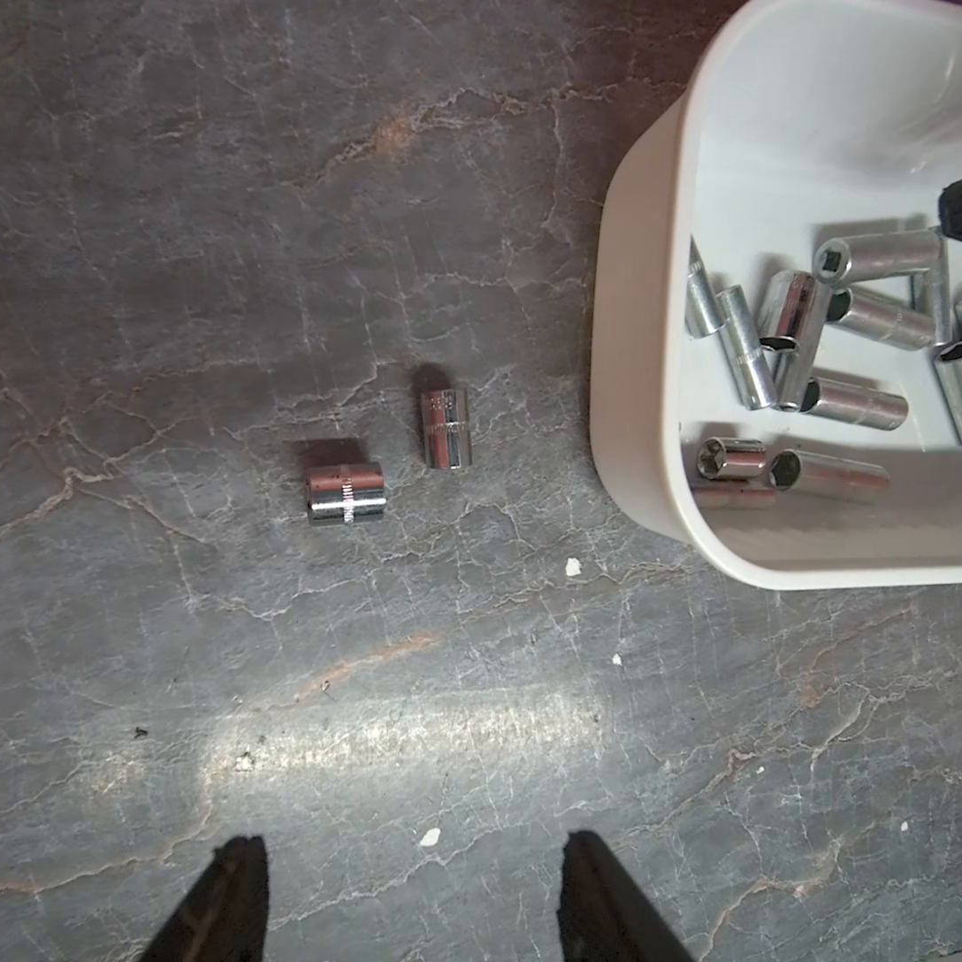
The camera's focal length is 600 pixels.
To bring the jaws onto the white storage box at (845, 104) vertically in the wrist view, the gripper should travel 11.8 centimeters up.
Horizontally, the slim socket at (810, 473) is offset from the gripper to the right.
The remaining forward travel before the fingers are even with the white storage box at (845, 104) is 19.4 centimeters.
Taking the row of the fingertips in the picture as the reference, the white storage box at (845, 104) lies above it.
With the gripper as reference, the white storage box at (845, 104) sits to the right.
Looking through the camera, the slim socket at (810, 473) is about 24.5 centimeters away.
